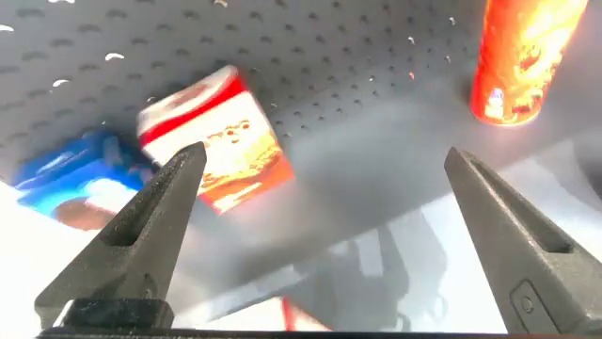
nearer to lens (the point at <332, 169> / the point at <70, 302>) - the point at <70, 302>
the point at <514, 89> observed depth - 28.8 cm
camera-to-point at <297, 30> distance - 30.6 cm
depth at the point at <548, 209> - 27.4 cm
